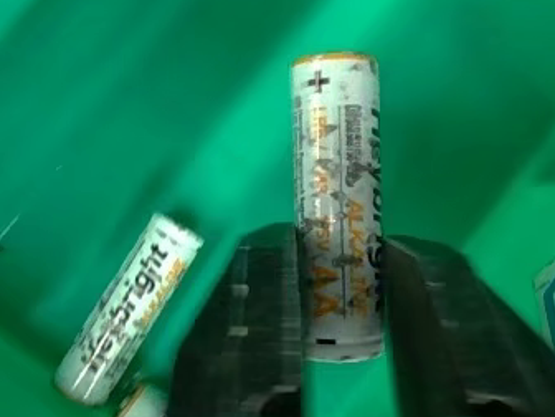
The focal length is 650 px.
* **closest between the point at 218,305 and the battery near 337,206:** The point at 218,305
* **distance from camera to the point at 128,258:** 162 millimetres
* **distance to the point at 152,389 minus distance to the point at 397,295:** 65 millimetres
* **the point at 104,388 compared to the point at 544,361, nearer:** The point at 544,361
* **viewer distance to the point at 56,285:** 165 millimetres
